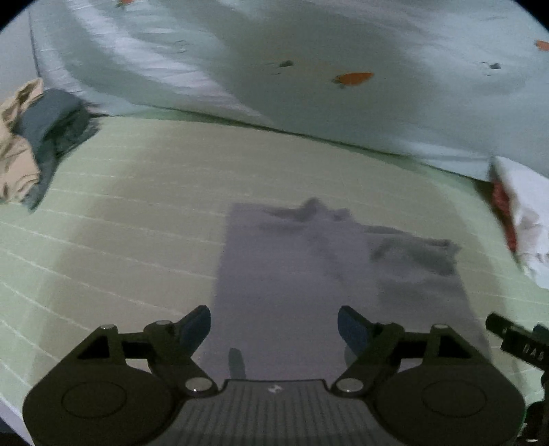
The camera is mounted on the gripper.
- Looking at this photo, is the grey garment at (328, 274) farther from the camera than the spot at (320, 335)? Return a boolean.
= True
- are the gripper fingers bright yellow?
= no, they're black
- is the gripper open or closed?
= open
- i need the depth for the point at (129, 213)
Answer in metres. Just the number.
= 0.293
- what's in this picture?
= A grey garment lies spread on a beige surface in front of two black gripper jaws, with more fabric around the edges.
